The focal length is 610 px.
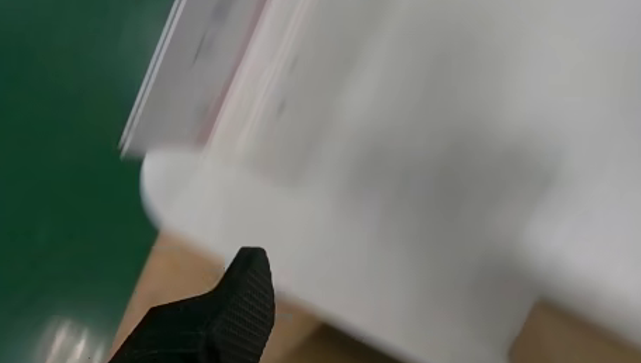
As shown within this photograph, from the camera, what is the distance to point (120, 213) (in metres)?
1.05

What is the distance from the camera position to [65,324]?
1082mm

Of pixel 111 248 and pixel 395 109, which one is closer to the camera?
pixel 395 109

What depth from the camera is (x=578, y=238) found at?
0.33 meters

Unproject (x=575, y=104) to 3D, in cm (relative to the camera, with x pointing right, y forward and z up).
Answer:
(13.9, 32.1, 4.2)

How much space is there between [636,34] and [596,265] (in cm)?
12.8

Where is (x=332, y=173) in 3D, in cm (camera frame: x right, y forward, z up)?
(0.8, 34.9, 0.4)

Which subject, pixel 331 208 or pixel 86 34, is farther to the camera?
pixel 86 34

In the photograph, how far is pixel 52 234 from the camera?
3.505 feet

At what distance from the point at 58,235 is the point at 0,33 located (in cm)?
32.5

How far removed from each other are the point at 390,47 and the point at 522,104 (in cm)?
7.8

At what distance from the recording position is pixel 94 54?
3.390 feet

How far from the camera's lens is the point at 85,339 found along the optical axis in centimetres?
107.8

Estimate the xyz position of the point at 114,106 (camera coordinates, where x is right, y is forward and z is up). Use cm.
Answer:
(-31.7, 103.5, 11.5)

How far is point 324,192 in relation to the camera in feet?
1.15

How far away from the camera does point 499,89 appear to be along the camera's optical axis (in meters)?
0.33

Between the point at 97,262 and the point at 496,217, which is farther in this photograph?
the point at 97,262

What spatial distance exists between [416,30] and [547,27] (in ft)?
0.23

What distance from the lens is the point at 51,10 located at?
3.406 ft

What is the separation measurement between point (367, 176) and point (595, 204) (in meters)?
0.13

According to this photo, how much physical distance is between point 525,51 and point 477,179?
0.07 m
